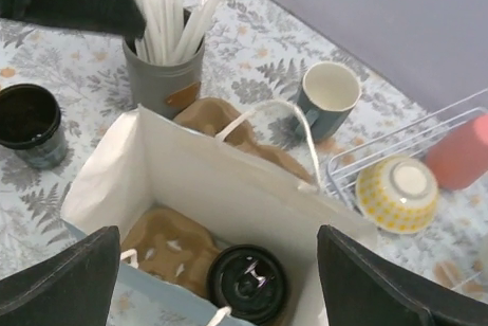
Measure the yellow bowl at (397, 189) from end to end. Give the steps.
Real size ~ 10.6 cm
Edges: (356, 195), (437, 195)
Size in pixels = 437 - 356 = 81 px
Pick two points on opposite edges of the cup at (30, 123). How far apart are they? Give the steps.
Real size ~ 8.7 cm
Edges: (12, 150), (52, 94)
Size in pixels = sqrt((52 - 12)**2 + (150 - 94)**2) = 69 px
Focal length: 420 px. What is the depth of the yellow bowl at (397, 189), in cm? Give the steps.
Depth = focal length * real size / size in pixels = 420 * 10.6 / 81 = 55.0 cm
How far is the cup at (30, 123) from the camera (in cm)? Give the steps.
Depth = focal length * real size / size in pixels = 420 * 8.7 / 69 = 53.0 cm
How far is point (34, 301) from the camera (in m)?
0.08
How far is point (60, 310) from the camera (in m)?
0.10
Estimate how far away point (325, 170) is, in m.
0.64
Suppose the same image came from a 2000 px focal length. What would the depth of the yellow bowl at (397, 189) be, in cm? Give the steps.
Depth = focal length * real size / size in pixels = 2000 * 10.6 / 81 = 261.7 cm
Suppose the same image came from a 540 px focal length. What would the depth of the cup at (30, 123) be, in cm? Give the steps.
Depth = focal length * real size / size in pixels = 540 * 8.7 / 69 = 68.1 cm
